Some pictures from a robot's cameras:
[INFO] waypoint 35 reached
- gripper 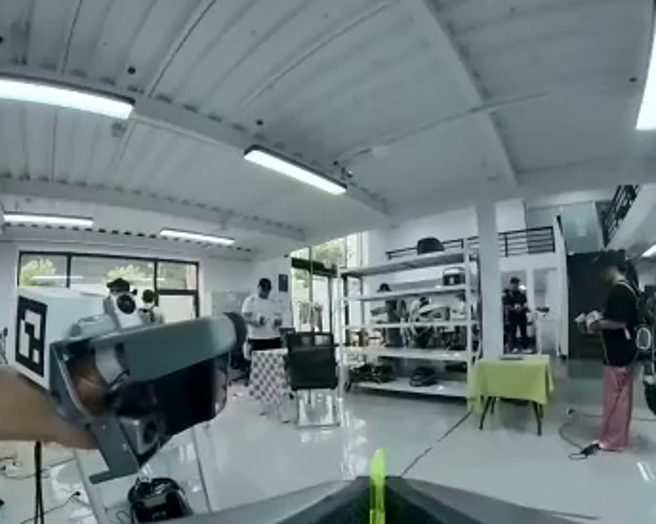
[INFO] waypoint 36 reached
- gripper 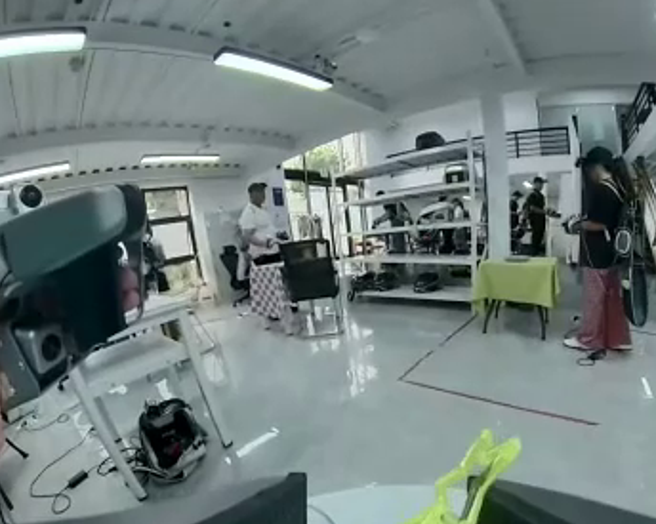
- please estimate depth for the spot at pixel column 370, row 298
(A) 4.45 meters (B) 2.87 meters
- (A)
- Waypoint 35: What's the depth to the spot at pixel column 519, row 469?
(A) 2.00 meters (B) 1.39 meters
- (B)
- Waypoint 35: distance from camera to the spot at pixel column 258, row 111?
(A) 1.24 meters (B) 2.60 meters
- (B)
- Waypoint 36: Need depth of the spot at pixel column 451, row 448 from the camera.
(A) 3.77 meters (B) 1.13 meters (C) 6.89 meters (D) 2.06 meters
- (B)
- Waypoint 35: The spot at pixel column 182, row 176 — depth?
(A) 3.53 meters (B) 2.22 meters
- (A)
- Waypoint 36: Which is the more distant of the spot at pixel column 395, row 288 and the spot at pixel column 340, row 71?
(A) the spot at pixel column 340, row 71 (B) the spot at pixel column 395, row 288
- (B)
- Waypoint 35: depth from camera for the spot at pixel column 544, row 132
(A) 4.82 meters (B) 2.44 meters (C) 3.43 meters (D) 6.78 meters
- (B)
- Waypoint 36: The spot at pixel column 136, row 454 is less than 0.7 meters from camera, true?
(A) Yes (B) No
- (B)
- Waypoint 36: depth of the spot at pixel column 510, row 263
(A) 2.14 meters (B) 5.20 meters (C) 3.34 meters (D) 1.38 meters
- (A)
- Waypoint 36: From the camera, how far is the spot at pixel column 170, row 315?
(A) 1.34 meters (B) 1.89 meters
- (A)
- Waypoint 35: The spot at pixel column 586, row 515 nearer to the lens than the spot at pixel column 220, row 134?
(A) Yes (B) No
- (A)
